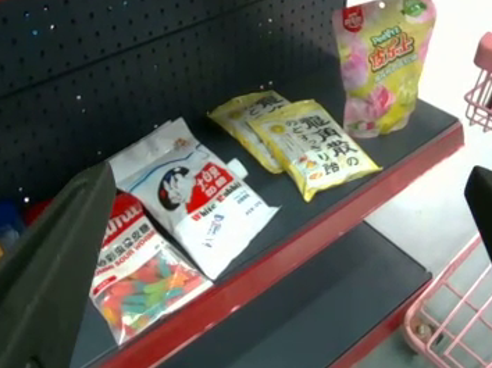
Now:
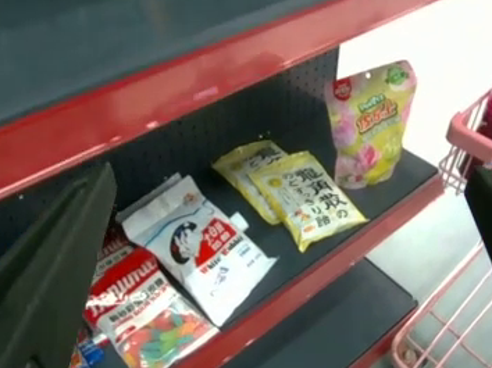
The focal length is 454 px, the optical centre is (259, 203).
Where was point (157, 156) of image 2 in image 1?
[146, 99]
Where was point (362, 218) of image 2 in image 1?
[374, 167]
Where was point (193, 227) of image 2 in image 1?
[185, 171]
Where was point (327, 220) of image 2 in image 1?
[335, 167]
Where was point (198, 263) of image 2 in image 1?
[189, 209]
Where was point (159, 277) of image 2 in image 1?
[144, 222]
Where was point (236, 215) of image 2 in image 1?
[234, 162]
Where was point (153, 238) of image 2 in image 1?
[139, 183]
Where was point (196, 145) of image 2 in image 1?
[190, 90]
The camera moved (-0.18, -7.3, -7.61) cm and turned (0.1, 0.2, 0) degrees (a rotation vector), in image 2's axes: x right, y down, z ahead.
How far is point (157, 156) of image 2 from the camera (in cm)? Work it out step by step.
Same point in image 1: (146, 99)
Lens distortion: small
Corrected for the turn = (146, 99) rotated by (-0.1, -0.2, 0) degrees = (144, 100)
Parallax in y = 100 - 156 = -56 px
Pixels from centre = 100 - 203 = -103 px
Depth = (focal length * move down - pixels from centre * move ahead) / parallax = (454 * (-7.3) - (-103) * (-7.61)) / (-56) = (-3314.2 - 783.83) / (-56) = -4098.03 / (-56) = 73.2 cm
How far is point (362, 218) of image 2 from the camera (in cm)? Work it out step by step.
Same point in image 1: (374, 167)
Lens distortion: small
Corrected for the turn = (374, 167) rotated by (-0.1, -0.2, 0) degrees = (372, 168)
Parallax in y = 168 - 218 = -50 px
Pixels from centre = 168 - 203 = -35 px
Depth = (focal length * move down - pixels from centre * move ahead) / parallax = (454 * (-7.3) - (-35) * (-7.61)) / (-50) = (-3314.2 - 266.35) / (-50) = -3580.55 / (-50) = 71.6 cm
